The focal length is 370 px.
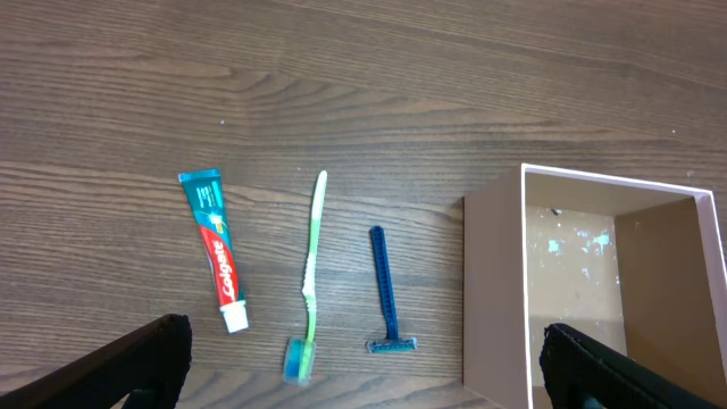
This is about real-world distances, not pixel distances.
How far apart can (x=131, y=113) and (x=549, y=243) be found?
17.04 inches

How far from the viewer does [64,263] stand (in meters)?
0.30

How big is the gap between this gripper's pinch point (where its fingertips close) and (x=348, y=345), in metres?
0.25

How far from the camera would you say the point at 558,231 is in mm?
394

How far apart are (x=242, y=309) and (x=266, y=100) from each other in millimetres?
201

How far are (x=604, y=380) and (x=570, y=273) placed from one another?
36.0cm

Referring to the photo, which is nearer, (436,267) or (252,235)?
(252,235)

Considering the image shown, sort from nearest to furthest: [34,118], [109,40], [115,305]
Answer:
[115,305] → [34,118] → [109,40]

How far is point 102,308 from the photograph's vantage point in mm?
297

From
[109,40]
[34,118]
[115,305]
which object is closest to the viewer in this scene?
[115,305]

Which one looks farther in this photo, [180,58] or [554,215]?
[554,215]

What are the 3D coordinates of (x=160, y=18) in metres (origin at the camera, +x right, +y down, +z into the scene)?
(-0.204, -0.187, 0.366)

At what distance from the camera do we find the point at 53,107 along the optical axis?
0.33 meters

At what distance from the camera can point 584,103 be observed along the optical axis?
0.45 m

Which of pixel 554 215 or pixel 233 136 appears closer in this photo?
pixel 233 136

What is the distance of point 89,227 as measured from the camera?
0.31 meters

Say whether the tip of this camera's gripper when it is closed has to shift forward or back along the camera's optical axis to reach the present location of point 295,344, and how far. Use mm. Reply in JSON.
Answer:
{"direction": "forward", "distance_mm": 216}

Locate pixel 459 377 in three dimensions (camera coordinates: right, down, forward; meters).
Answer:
(0.088, 0.159, 0.340)

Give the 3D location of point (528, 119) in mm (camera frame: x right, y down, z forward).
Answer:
(189, -99, 423)

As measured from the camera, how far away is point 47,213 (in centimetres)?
30.6

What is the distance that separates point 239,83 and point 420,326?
0.967ft

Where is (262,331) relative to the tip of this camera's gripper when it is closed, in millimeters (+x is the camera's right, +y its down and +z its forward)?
(-87, 74, 222)

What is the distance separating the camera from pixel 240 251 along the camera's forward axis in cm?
32.9

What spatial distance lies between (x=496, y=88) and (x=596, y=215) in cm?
18.2

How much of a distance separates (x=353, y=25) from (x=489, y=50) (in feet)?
0.53

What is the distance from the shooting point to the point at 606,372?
0.231 ft

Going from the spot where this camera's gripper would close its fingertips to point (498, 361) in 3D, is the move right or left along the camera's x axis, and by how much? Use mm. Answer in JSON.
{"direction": "right", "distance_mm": 105}
